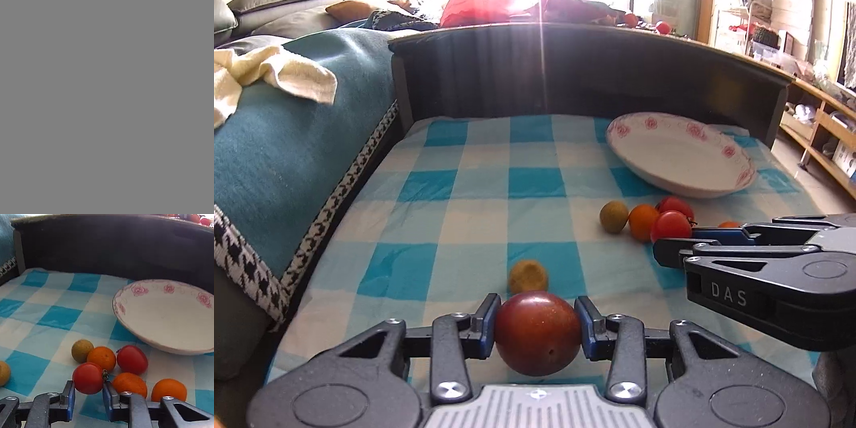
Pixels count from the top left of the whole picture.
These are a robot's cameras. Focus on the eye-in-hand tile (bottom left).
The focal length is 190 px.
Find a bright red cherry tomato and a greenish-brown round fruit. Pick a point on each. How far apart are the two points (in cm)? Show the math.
Bright red cherry tomato: at (88, 378), depth ≈ 13.0 cm
Greenish-brown round fruit: at (83, 350), depth ≈ 20.8 cm
Difference in the image plane ≈ 1.6 cm
Depth difference = 20.8 - 13.0 = 7.8 cm
Straight-line distance = √(difference in the image plane² + depth difference²) = √(1.6² + 7.8²) = 8.0 cm
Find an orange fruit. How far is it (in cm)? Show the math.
Position in the image: (102, 358)
Edges: (89, 351), (115, 364)
Apparent span = √((115 - 89)² + (364 - 351)²) = 29 px
True span ≈ 3.0 cm
Depth = focal length × true span / apparent span = 190 × 3.0 / 29 = 19.7 cm
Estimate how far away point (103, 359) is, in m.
0.190
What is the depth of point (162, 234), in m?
0.276
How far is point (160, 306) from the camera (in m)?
0.282
